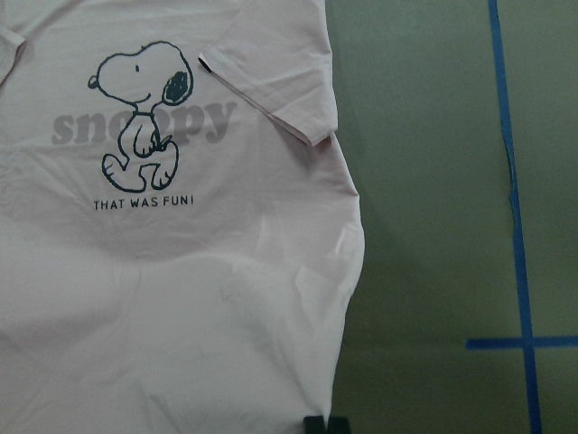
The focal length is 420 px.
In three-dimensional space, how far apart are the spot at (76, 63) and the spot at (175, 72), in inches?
about 4.7 in
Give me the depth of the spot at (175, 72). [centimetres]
about 45.5 cm
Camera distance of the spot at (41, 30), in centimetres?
about 48.6 cm
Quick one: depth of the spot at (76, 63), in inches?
about 18.6 in
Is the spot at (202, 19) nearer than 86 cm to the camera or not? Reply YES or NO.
YES
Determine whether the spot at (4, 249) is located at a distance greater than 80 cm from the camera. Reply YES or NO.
NO
